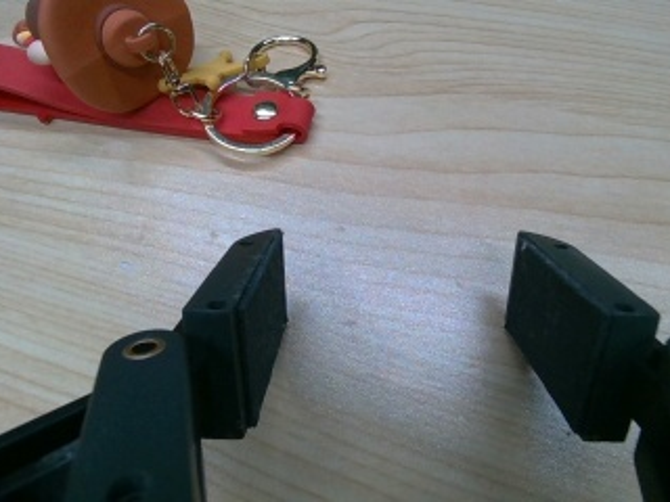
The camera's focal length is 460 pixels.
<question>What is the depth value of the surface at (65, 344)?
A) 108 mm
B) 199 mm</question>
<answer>A</answer>
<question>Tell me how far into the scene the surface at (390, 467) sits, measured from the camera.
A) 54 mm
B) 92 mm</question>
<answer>B</answer>
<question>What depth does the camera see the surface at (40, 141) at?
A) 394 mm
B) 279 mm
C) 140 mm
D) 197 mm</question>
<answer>C</answer>
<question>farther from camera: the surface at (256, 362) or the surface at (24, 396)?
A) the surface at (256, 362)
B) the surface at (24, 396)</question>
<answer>B</answer>
